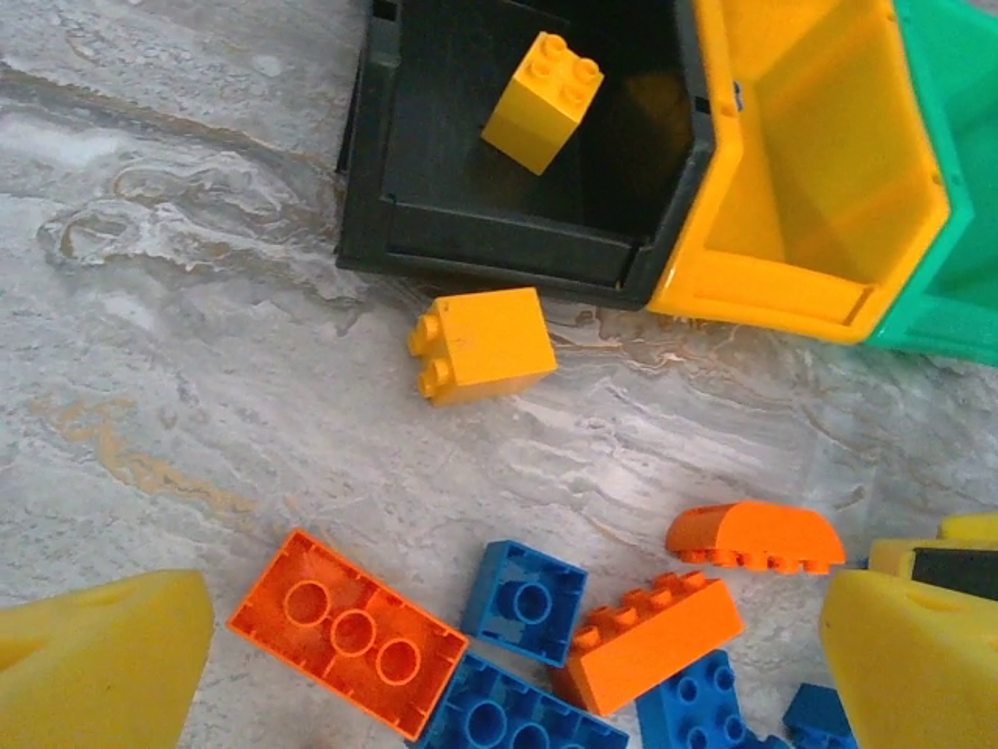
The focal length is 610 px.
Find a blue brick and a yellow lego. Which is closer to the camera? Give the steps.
Blue brick: pixel (524, 599), depth ≈ 20.8 cm
Yellow lego: pixel (549, 94), depth ≈ 24.0 cm
Comparison: 20.8 < 24.0
Answer: blue brick
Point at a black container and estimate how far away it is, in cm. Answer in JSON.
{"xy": [442, 206], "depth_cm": 20.3}
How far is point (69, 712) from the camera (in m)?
0.066
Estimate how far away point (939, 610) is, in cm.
7.5
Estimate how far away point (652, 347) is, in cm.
27.6
